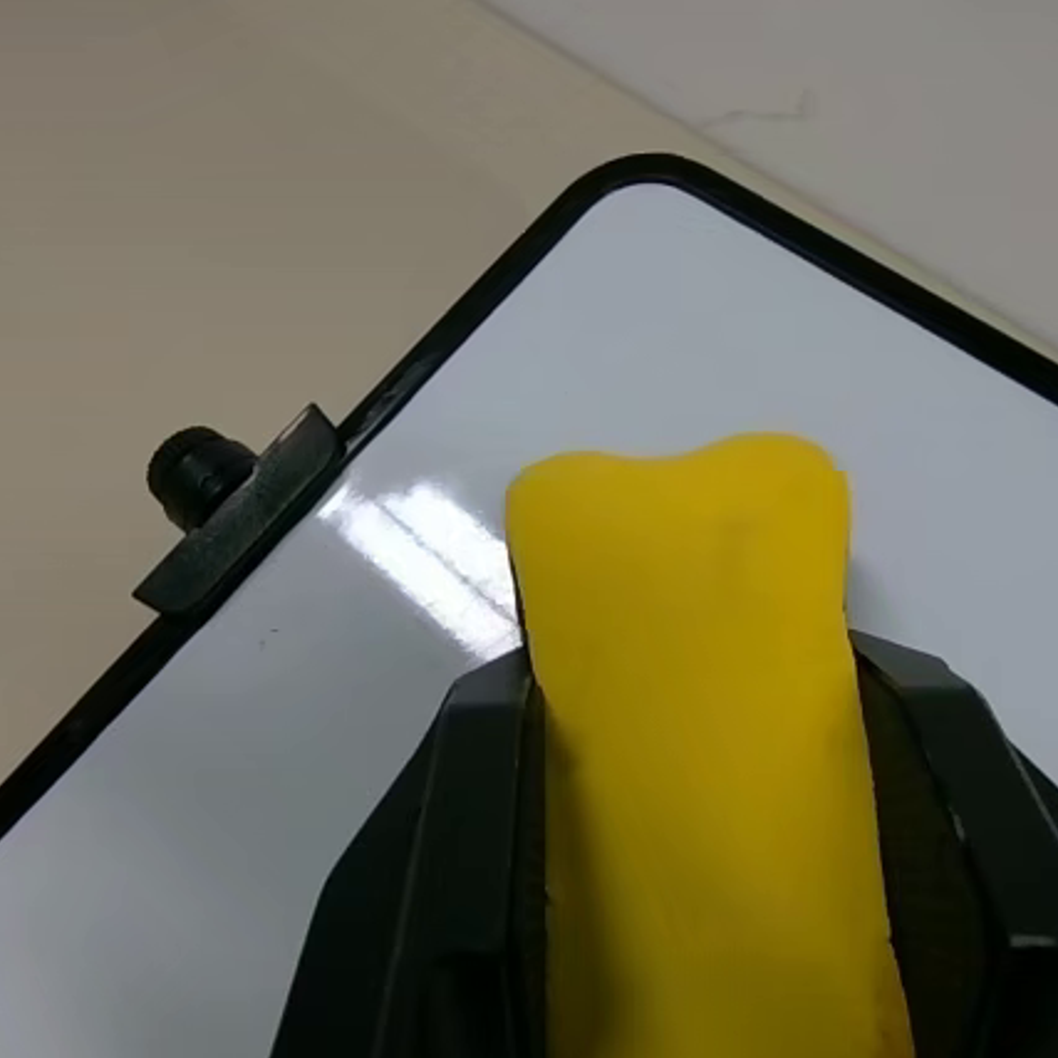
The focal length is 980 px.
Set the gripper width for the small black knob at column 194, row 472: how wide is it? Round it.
Around 1 centimetre, I'd say.
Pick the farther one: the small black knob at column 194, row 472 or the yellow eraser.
Probably the small black knob.
